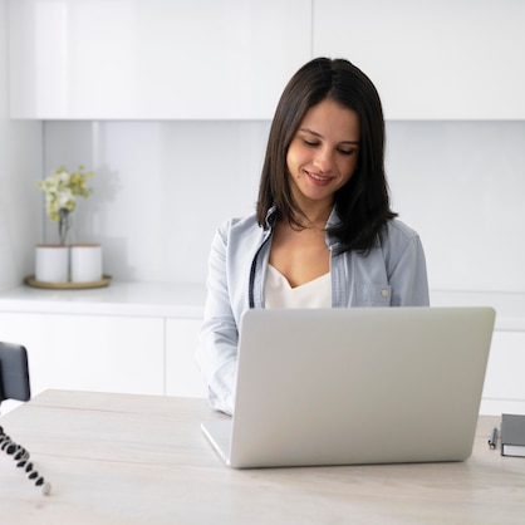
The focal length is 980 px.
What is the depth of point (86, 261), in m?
3.63
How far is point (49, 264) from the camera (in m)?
3.62
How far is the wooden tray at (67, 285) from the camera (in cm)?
359.6
